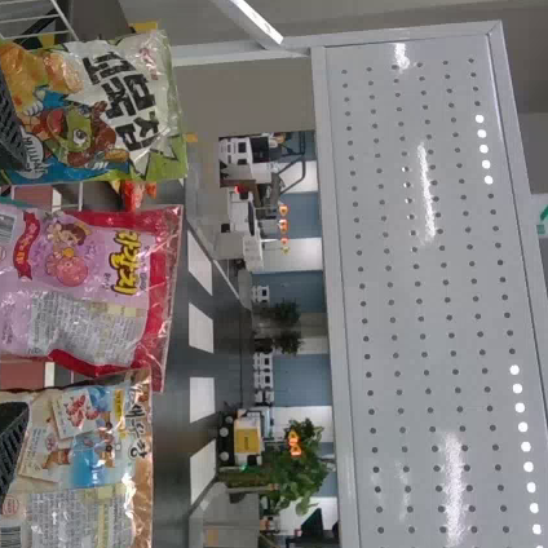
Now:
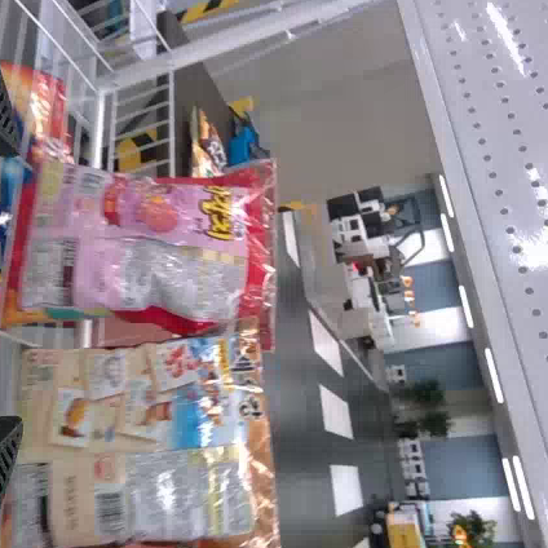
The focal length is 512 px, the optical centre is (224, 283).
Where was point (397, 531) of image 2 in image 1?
[241, 435]
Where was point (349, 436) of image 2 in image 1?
[210, 350]
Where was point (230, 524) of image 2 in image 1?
[113, 545]
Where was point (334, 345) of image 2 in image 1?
[207, 264]
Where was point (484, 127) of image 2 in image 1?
[362, 222]
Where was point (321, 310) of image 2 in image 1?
[199, 231]
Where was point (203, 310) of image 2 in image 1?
[103, 357]
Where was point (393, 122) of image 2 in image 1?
[294, 75]
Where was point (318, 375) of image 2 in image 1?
[189, 294]
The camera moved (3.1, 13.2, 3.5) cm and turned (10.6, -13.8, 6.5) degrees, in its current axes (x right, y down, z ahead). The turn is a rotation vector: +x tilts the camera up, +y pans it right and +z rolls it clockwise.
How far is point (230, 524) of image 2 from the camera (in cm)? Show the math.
Same point in image 1: (113, 545)
Lens distortion: small
With the camera's turn undone = (113, 545) rotated by (-10.6, 13.8, -6.5) degrees = (271, 678)
Parallax in y = 678 - 524 = 154 px
Pixels from centre = 678 - 283 = 395 px
Depth = (focal length × move down - pixels from centre × move ahead) / parallax = (512 × 13.2 - 395 × 3.5) / 154 = (6758.4 - 1382.5) / 154 = 5375.9 / 154 = 34.9 cm
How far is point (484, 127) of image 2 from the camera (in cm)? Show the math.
Same point in image 1: (362, 222)
Lens distortion: small
With the camera's turn undone = (362, 222) rotated by (-10.6, 13.8, -6.5) degrees = (501, 292)
Parallax in y = 292 - 127 = 165 px
Pixels from centre = 292 - 283 = 9 px
Depth = (focal length × move down - pixels from centre × move ahead) / parallax = (512 × 13.2 - 9 × 3.5) / 165 = (6758.4 - 31.5) / 165 = 6726.9 / 165 = 40.8 cm
